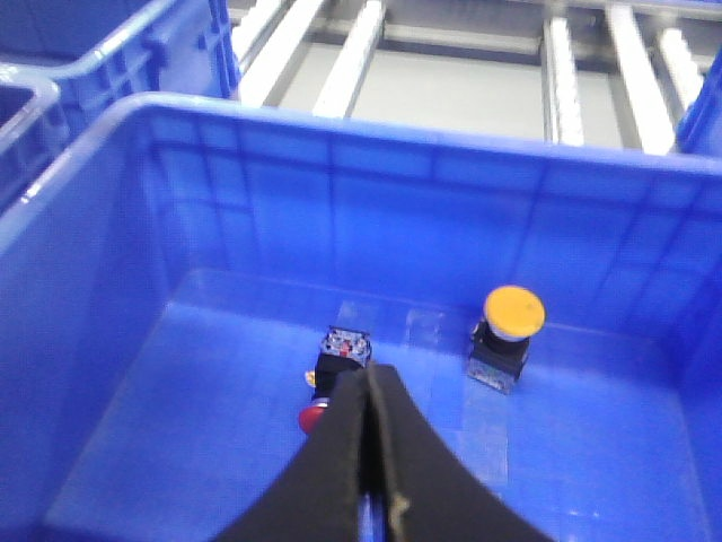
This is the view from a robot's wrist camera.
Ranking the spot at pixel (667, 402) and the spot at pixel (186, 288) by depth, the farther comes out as the spot at pixel (186, 288).
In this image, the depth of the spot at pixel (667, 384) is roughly 39.0 cm.
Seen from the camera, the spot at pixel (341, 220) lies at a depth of 39.1 cm.
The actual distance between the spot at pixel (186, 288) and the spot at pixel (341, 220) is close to 14.5 cm.
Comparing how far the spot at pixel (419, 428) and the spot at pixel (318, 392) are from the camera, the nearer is the spot at pixel (419, 428).
